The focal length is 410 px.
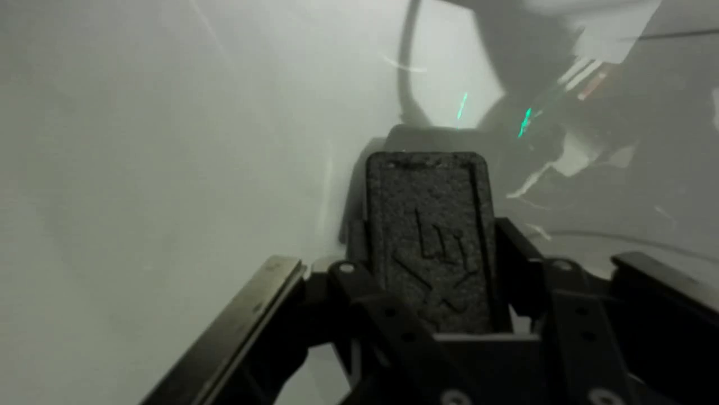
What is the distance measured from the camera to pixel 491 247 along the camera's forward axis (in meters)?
0.147

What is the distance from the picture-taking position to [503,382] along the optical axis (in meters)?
0.084

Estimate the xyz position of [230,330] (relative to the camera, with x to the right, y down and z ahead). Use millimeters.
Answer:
(-30, 29, 94)

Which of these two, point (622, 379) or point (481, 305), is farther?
point (481, 305)

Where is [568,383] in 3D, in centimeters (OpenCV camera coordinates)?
(3.7, 3.2, 7.3)

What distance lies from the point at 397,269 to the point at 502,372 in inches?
2.27

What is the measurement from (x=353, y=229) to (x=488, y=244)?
0.159 ft

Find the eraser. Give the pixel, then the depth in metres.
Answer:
(427, 225), 0.150 metres

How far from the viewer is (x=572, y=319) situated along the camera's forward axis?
93 millimetres

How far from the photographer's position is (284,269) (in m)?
0.117

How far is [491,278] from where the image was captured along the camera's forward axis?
0.140 metres

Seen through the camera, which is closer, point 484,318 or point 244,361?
point 244,361

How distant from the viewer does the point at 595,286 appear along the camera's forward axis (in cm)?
12.3

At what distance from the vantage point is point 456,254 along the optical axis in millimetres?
144

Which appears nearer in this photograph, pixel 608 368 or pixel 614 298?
pixel 608 368

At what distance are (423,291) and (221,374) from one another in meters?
0.073

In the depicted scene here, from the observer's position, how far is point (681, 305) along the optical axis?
0.342 ft

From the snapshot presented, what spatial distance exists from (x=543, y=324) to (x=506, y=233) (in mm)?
51
